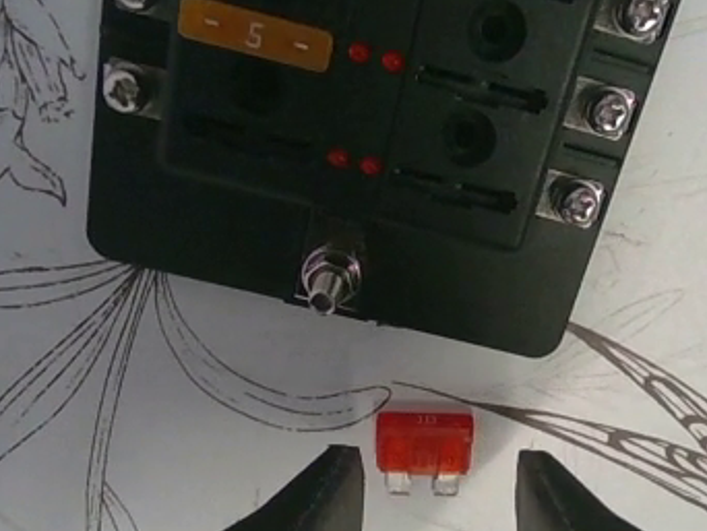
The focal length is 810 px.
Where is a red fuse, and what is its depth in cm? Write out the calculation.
Position in the image: (422, 445)
Edges: (377, 453), (472, 453)
Size in the image = 472 - 377 = 95 px
True size ≈ 1.9 cm
Depth = focal length × true size / size in the image = 810 × 1.9 / 95 = 16.2 cm
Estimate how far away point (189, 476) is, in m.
0.166
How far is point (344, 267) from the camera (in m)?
0.136
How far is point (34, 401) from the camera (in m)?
0.158
